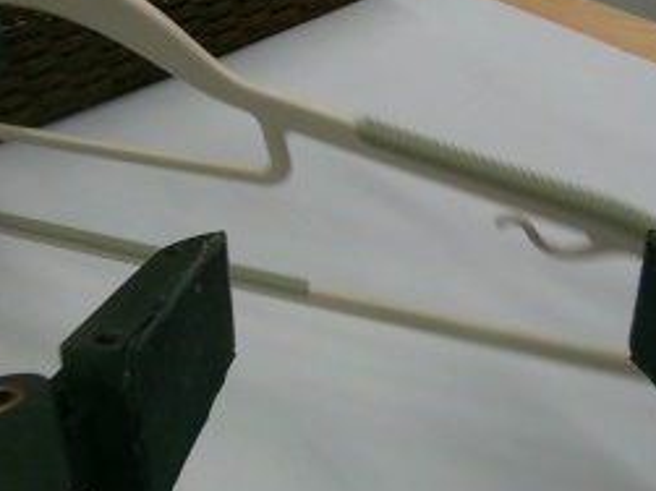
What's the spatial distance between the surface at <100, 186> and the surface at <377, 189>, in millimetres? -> 169 millimetres.
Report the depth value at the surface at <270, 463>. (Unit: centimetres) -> 22.7 centimetres.
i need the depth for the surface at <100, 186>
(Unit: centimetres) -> 35.9 centimetres.
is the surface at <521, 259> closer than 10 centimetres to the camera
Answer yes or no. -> No.
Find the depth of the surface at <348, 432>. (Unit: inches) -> 9.1 inches.
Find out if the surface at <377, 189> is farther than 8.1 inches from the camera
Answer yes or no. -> Yes.
